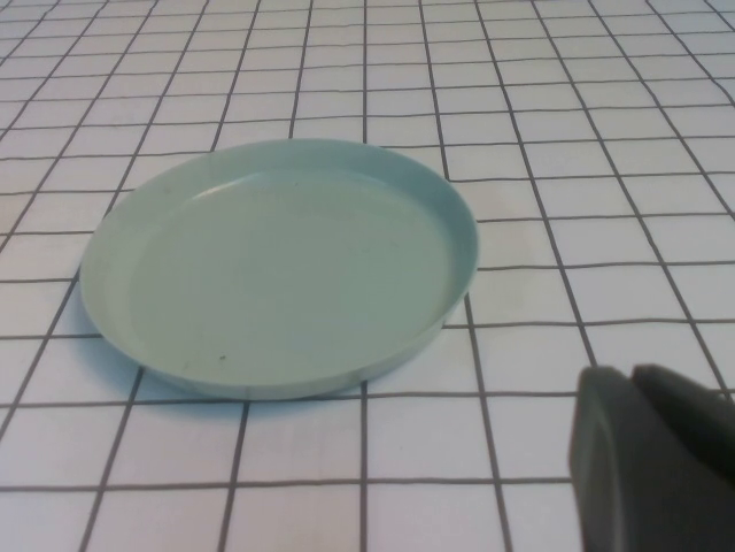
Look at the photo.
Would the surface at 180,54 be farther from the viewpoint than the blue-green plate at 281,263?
yes
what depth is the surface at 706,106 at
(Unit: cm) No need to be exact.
I'd say 48 centimetres.
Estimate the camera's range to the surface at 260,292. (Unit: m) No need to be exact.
The surface at 260,292 sits about 0.34 metres away.
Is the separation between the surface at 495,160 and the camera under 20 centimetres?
no
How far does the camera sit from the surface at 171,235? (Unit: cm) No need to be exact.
About 37 centimetres from the camera.
